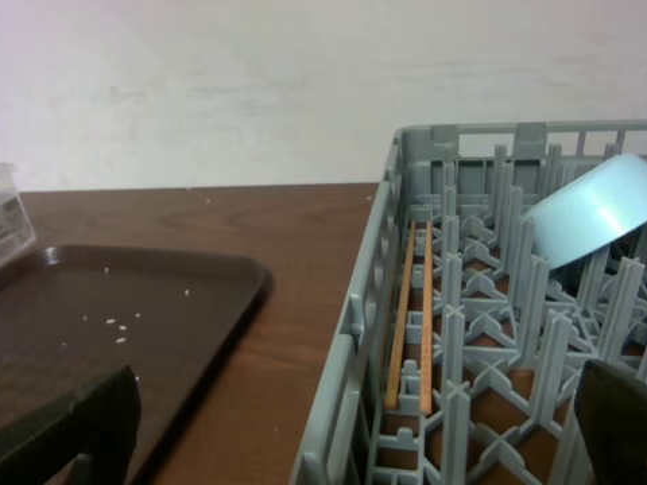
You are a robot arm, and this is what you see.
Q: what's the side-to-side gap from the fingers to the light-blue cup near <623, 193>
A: 18.7 centimeters to the right.
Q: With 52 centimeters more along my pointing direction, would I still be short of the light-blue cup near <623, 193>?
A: Nope.
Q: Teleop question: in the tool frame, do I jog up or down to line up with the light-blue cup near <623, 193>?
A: Down.
